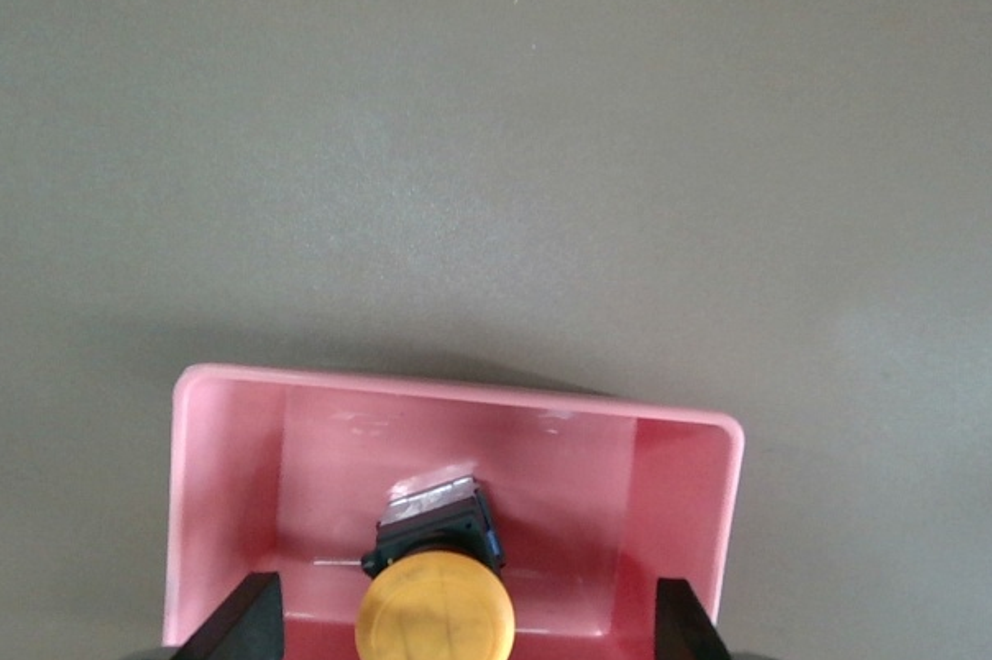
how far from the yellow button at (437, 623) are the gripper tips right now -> 0.015m
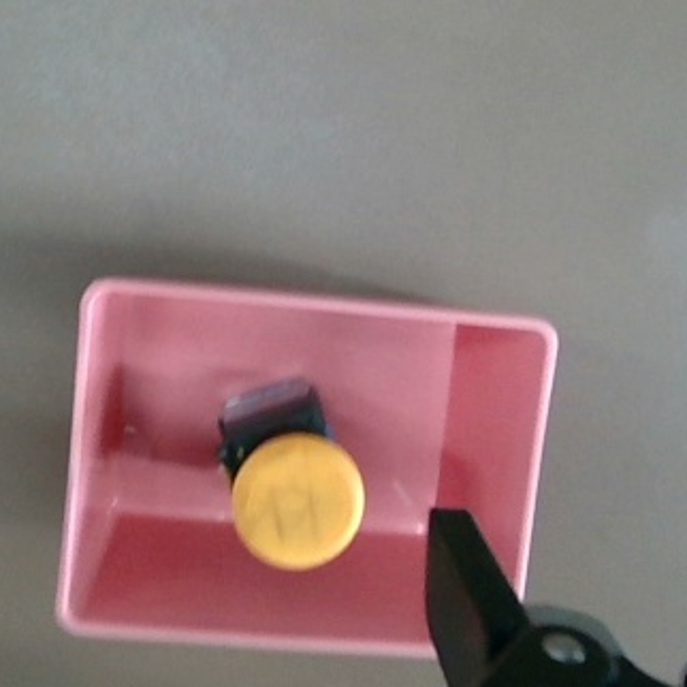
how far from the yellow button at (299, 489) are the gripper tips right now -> 0.080m
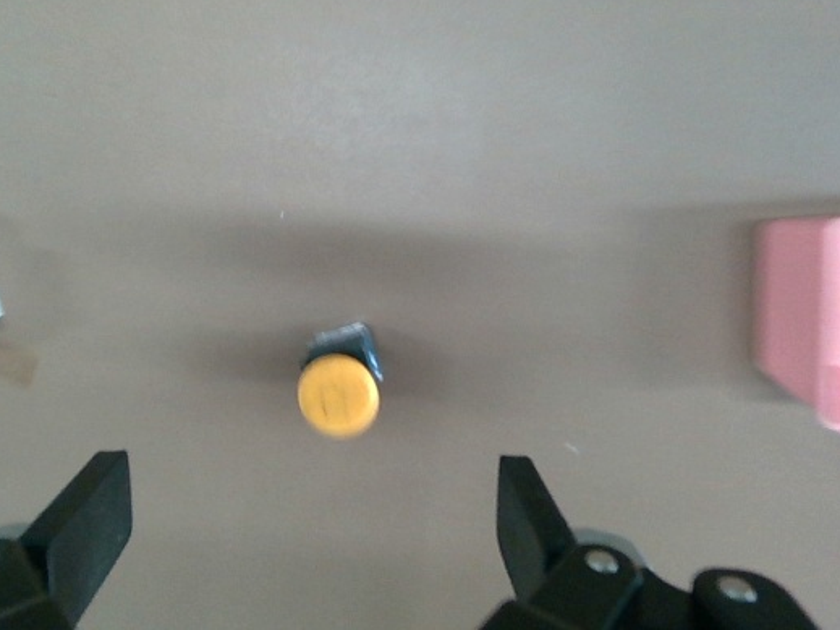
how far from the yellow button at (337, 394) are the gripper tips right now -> 0.143m
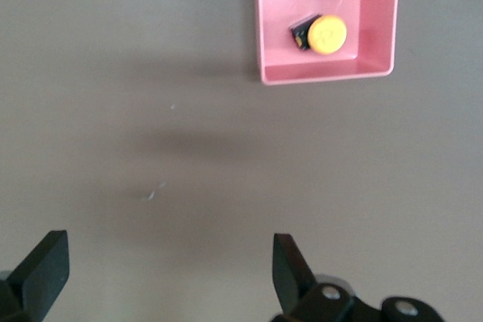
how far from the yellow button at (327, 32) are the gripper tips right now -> 0.281m
